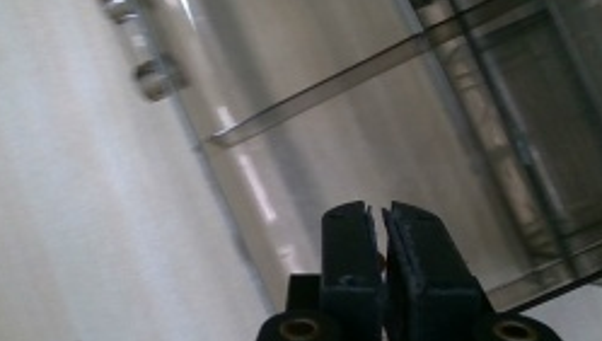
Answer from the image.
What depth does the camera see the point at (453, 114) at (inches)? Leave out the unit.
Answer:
7
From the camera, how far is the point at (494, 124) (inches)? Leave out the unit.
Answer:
7
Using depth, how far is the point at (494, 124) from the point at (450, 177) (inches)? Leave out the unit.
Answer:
1
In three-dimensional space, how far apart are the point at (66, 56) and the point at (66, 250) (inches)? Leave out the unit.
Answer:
3
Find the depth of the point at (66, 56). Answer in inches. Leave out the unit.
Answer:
8
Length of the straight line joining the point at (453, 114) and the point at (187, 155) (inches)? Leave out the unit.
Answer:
4
